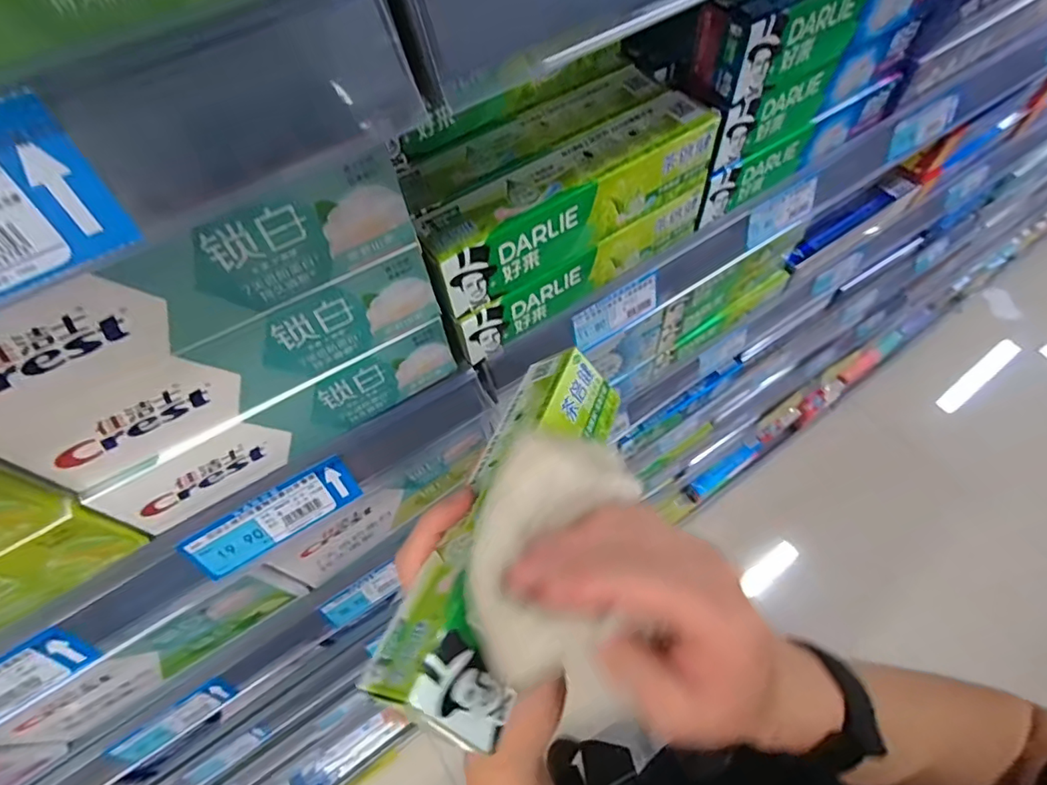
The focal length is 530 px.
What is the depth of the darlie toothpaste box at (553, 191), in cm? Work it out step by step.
Opposite edges: (435, 270), (719, 122)
Real size ≈ 19.9 cm
Size in the image = √((719 - 435)² + (270 - 122)²) = 320 px
Distance from the camera = focal length · real size / size in the image = 530 · 19.9 / 320 = 33.0 cm
